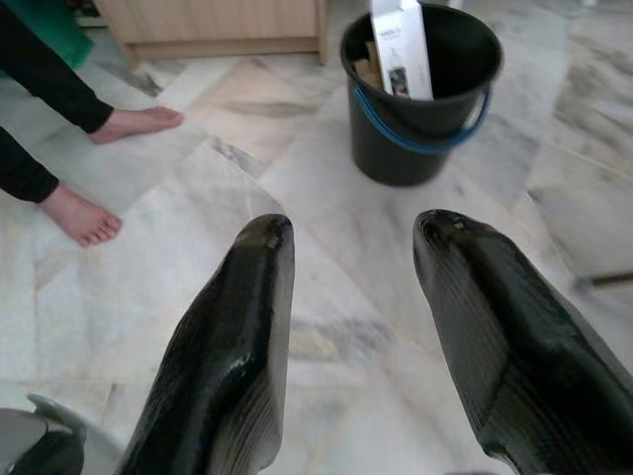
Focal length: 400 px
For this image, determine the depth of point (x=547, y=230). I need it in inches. 33.1 inches
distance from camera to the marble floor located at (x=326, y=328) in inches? 29.7 inches
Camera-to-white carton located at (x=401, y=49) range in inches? 31.2 inches
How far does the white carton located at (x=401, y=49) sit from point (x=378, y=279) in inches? 18.0 inches
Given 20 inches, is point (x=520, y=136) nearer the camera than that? no
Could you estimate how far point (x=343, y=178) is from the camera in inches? 36.6 inches
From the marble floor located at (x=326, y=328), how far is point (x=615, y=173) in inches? 29.0 inches
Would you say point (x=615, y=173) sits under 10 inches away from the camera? no
